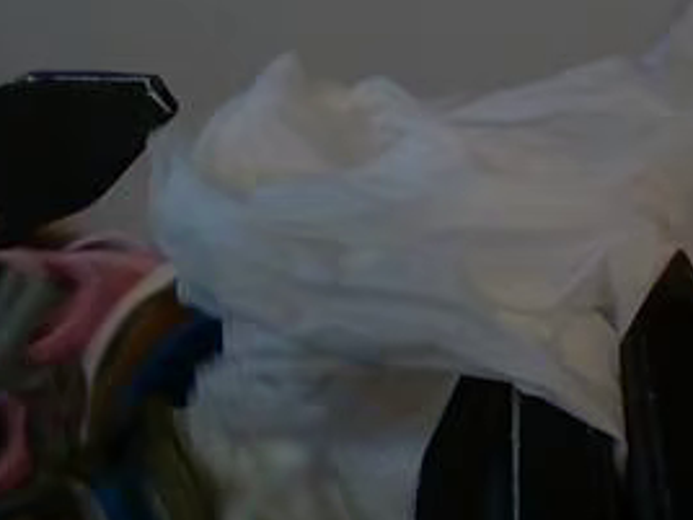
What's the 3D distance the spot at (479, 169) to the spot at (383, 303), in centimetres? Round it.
2
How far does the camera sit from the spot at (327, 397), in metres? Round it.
0.12
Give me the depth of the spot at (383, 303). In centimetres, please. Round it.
9
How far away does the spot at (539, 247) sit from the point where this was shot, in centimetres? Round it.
9
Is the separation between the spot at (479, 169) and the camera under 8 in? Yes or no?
yes
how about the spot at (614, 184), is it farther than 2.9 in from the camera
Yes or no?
yes
